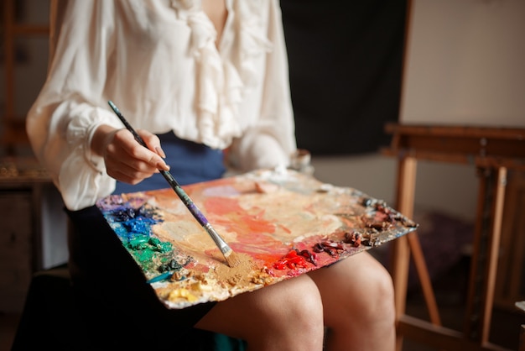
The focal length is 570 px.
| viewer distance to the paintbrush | 0.78 meters. |
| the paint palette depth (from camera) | 0.84 meters. |
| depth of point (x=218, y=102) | 1.05 meters. |
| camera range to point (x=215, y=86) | 1.04 meters. |
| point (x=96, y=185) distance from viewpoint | 0.92 meters. |
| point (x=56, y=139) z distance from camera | 0.91 meters. |
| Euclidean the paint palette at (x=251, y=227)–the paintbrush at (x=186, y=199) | 0.12 meters. |
